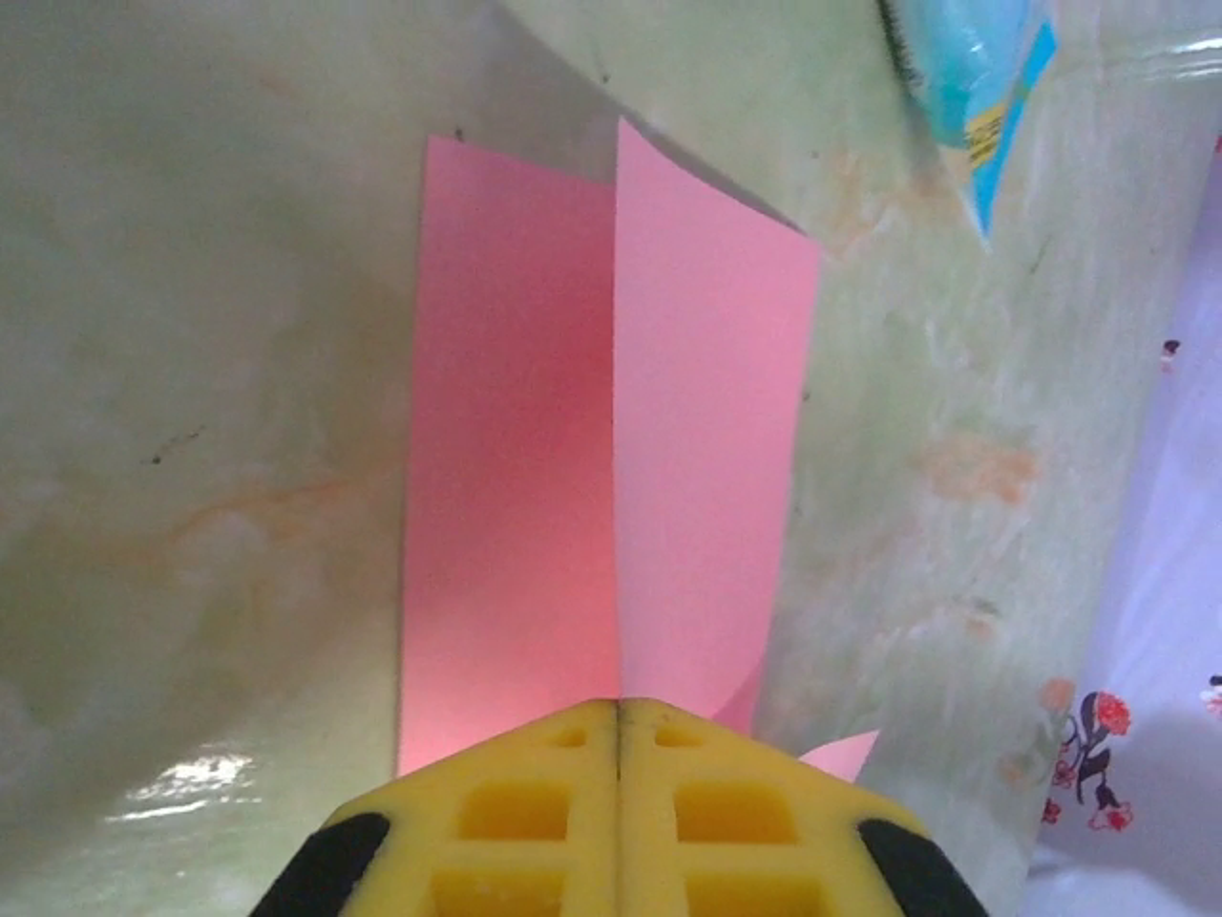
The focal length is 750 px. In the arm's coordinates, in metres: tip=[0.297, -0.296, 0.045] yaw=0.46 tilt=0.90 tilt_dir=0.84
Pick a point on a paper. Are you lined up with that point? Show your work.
Paper: at (613, 335)
Where the gripper would land, going straight down: (468, 622)
Error right in the image: about 0.030 m
Error up in the image: about 0.043 m
Image right, in the arm's axes = (cos(yaw), sin(yaw)) = (cos(0.46), sin(0.46)) = (0.896, 0.444)
Image up, in the arm's axes = (-sin(yaw), cos(yaw)) = (-0.444, 0.896)
Move = error right * image right + error up * image up = 0.030 * (0.896, 0.444) + 0.043 * (-0.444, 0.896) = (0.008, 0.052) m
Target = tip + move = (0.297, -0.296) + (0.008, 0.052) = (0.305, -0.244) m
Distance to move = sqrt(0.008^2 + 0.052^2) = 0.053 m
Lined up (within 0.02 m)? 0.053 >= 0.02, so no
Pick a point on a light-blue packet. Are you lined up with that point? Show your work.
Light-blue packet: at (969, 56)
Where the gripper would land, going straight down: (468, 622)
Error right in the image: about 0.122 m
Error up in the image: about 0.102 m
Image right, in the arm's axes = (cos(yaw), sin(yaw)) = (cos(0.46), sin(0.46)) = (0.896, 0.444)
Image up, in the arm's axes = (-sin(yaw), cos(yaw)) = (-0.444, 0.896)
Move = error right * image right + error up * image up = 0.122 * (0.896, 0.444) + 0.102 * (-0.444, 0.896) = (0.064, 0.146) m
Target = tip + move = (0.297, -0.296) + (0.064, 0.146) = (0.361, -0.150) m
Distance to move = sqrt(0.064^2 + 0.146^2) = 0.159 m
Lined up (within 0.02 m)? 0.159 >= 0.02, so no
